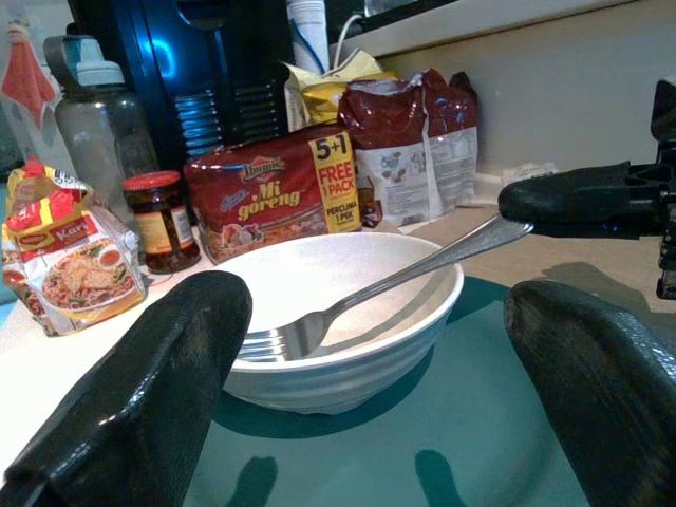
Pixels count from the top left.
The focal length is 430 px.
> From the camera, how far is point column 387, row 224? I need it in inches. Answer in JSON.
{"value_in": 20.1}
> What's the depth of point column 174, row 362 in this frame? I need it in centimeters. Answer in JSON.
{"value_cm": 6.6}
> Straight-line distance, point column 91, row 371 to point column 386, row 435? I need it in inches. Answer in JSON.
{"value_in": 6.6}
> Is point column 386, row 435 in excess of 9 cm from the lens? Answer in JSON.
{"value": true}
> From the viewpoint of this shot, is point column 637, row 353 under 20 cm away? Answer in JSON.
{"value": true}
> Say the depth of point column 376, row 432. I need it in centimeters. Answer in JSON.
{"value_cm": 20.7}
